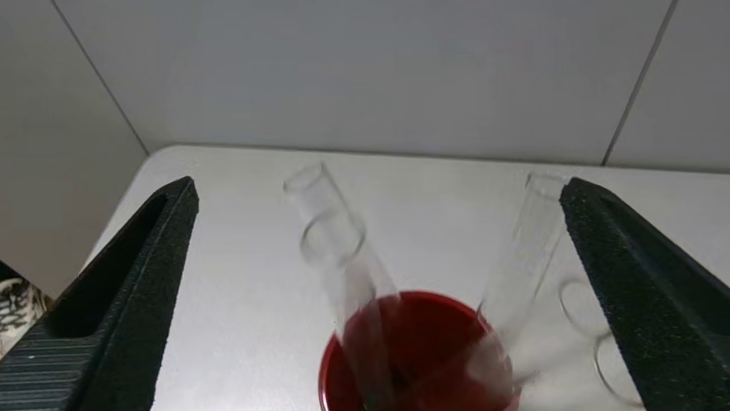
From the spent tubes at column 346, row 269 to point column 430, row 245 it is 6.4cm.
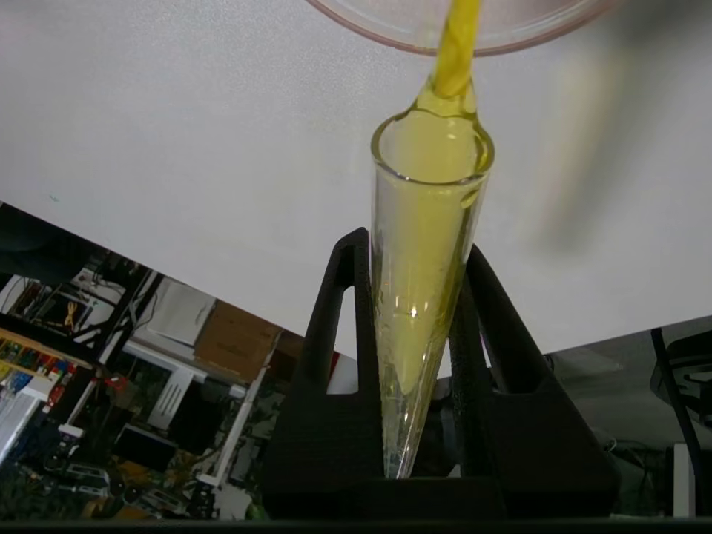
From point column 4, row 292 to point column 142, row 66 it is 275.2cm.
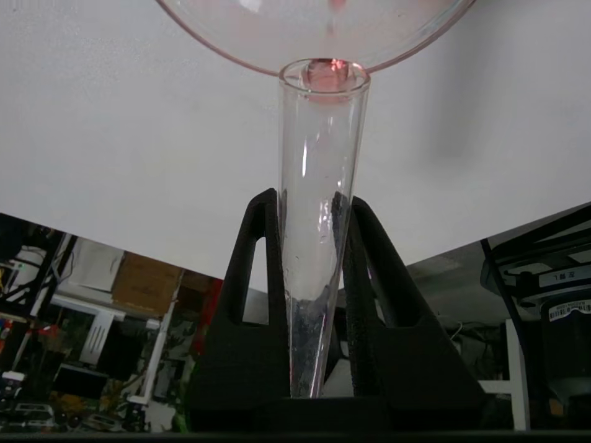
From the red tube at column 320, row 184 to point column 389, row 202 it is 16.7cm.
